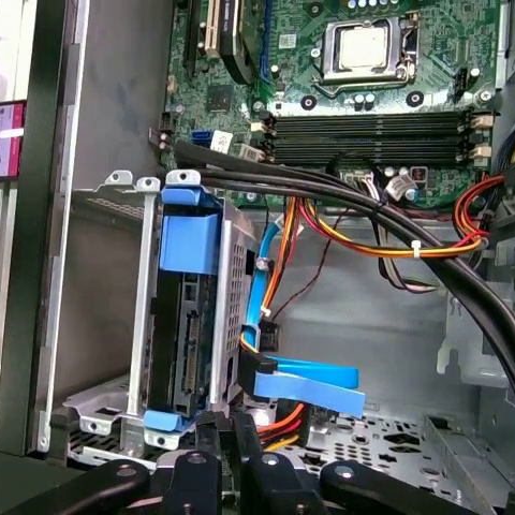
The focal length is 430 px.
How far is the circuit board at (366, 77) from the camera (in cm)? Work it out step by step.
Physical span ≈ 24.2 cm
Opposite edges: (170, 77), (494, 77)
Span in pixels = 494 - 170 = 324 px
Depth = focal length * physical span / span in pixels = 430 * 24.2 / 324 = 32.1 cm
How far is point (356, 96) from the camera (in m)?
0.313
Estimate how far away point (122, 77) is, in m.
0.304
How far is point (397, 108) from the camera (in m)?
0.306
